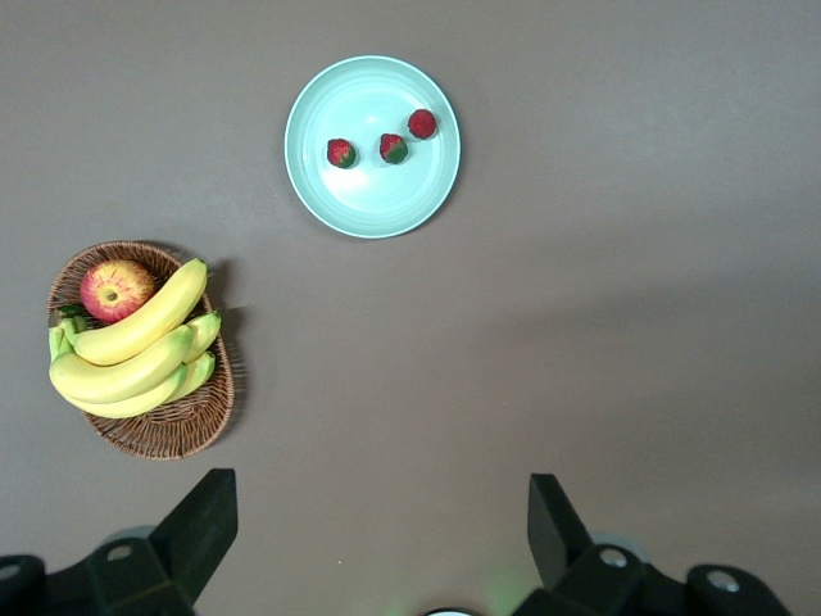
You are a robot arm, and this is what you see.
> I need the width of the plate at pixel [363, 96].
19.8 cm.
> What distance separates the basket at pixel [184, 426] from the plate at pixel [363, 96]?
47.1 cm.
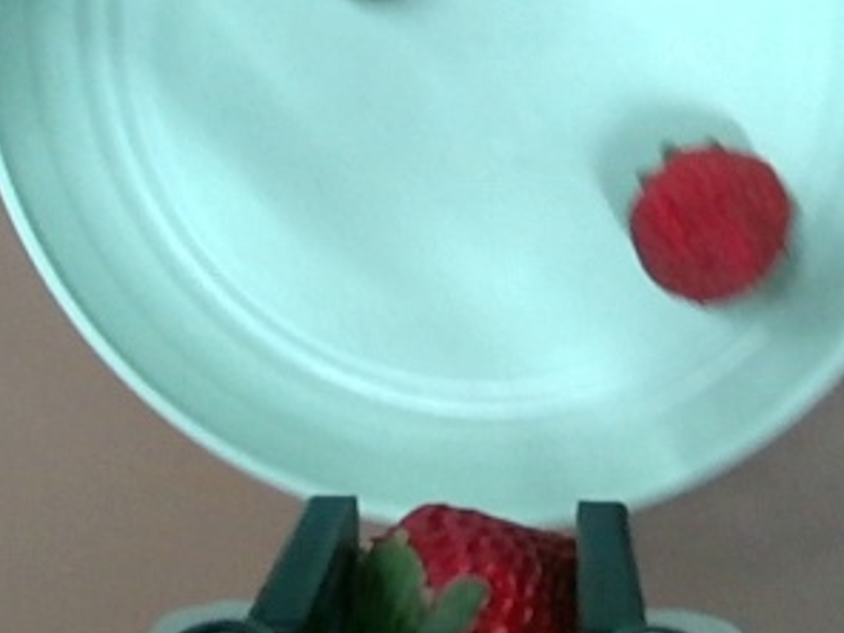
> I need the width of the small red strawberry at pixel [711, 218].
2.9 cm.
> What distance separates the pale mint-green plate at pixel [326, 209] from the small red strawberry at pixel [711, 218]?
8.8 cm.
